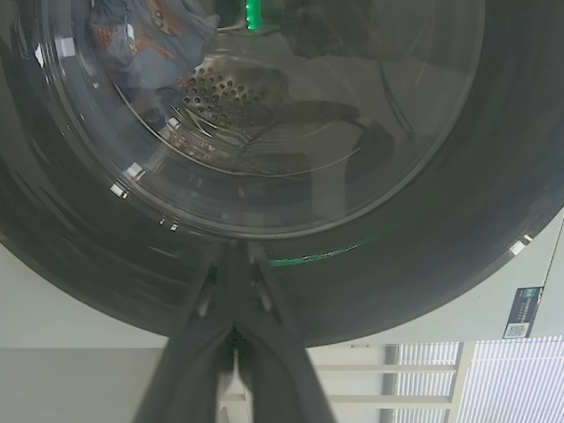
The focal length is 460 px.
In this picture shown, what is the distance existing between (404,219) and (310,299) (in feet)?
0.327

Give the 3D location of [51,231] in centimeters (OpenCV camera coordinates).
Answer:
(-17.8, 1.6, 33.9)

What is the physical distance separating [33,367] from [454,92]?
816mm

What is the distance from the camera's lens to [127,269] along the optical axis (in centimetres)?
36.5

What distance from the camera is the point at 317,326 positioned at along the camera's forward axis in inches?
15.04

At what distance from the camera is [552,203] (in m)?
0.334

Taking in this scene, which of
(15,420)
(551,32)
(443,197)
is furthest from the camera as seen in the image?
(15,420)

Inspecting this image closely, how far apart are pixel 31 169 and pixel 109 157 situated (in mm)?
59

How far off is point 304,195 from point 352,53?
0.380 feet

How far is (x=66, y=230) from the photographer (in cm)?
34.2

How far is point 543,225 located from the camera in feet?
1.130

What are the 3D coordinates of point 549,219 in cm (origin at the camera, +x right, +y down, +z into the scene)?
(19.5, 0.6, 34.2)

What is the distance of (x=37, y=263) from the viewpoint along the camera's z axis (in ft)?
1.160

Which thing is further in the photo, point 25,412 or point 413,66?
point 25,412

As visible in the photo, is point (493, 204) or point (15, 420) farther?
point (15, 420)

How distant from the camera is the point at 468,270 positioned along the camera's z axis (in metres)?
0.358

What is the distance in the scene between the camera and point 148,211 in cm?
36.3

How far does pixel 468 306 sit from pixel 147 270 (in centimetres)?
29.5

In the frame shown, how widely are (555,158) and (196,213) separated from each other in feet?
0.867

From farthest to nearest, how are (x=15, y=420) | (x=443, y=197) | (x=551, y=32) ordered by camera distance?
(x=15, y=420)
(x=443, y=197)
(x=551, y=32)

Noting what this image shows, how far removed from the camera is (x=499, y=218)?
1.113 feet

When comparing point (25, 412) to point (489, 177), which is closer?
point (489, 177)

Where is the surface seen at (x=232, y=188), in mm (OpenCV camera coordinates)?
(-42, -18, 384)
